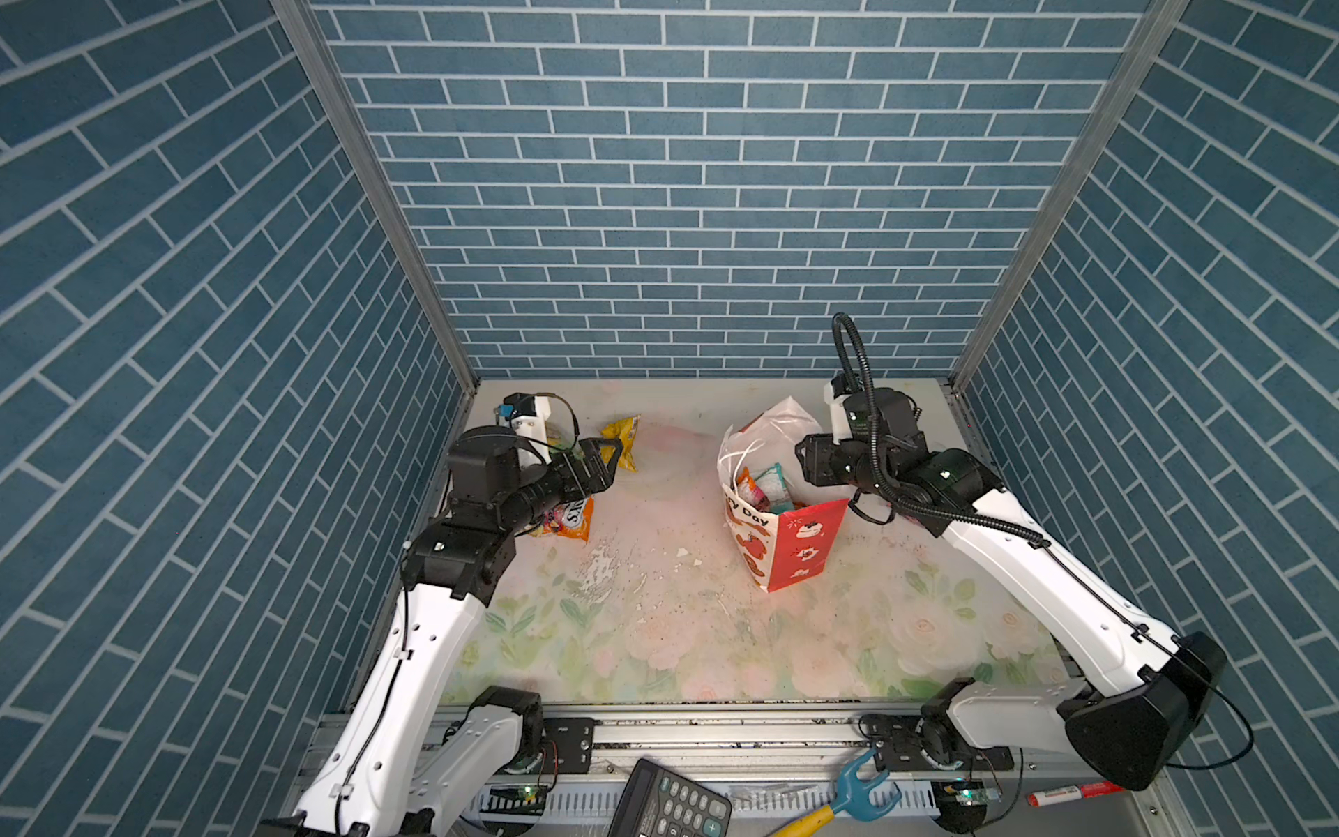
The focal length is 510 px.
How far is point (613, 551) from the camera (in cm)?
96.1
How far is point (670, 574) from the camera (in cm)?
93.4
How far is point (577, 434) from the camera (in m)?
0.593
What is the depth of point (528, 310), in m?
1.137
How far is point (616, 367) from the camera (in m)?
1.272
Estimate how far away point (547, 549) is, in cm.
96.3
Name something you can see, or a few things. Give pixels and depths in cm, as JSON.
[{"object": "teal pink snack packet", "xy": [770, 489], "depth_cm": 96.8}]
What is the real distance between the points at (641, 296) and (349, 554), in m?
0.718
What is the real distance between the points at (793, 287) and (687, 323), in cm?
24.7
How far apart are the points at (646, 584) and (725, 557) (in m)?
0.151
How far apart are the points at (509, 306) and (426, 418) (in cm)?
30.3
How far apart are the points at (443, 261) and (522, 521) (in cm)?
72.0
